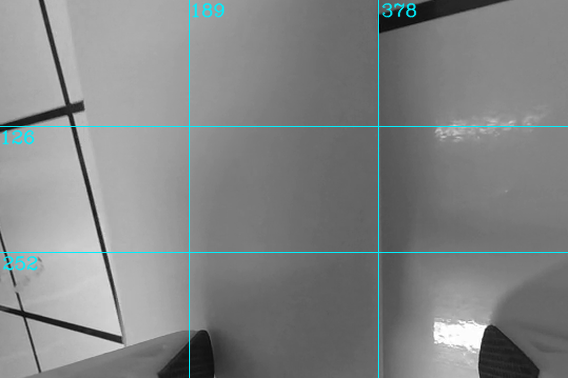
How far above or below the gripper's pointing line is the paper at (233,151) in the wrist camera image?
0.041 meters up
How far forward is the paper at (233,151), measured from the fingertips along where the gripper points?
0.018 meters
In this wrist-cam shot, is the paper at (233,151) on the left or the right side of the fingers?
Left
